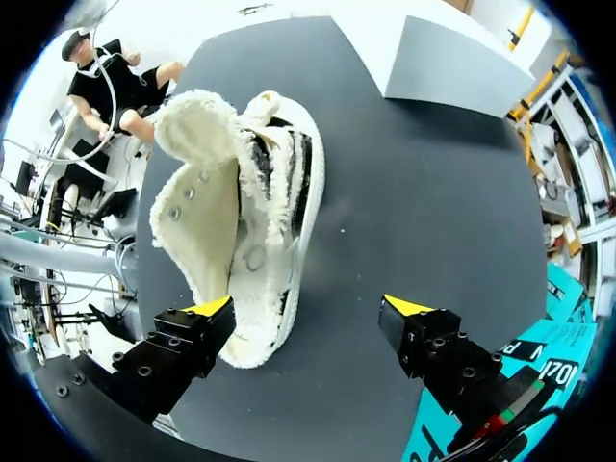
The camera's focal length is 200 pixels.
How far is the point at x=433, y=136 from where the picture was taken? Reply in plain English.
About 215mm from the camera.

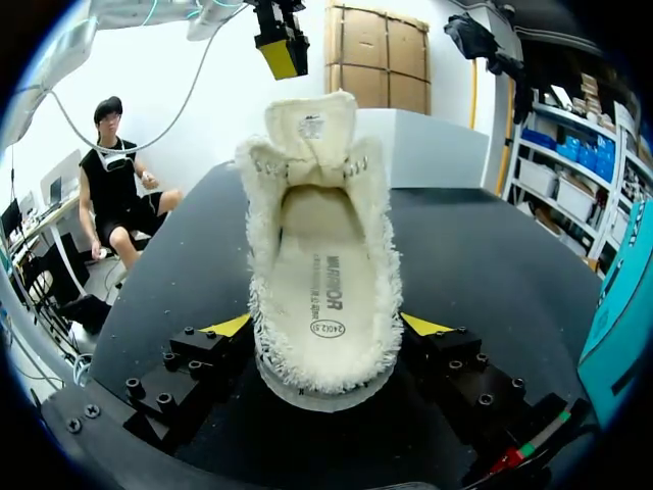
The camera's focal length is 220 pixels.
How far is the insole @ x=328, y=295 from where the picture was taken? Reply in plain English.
About 122mm from the camera.

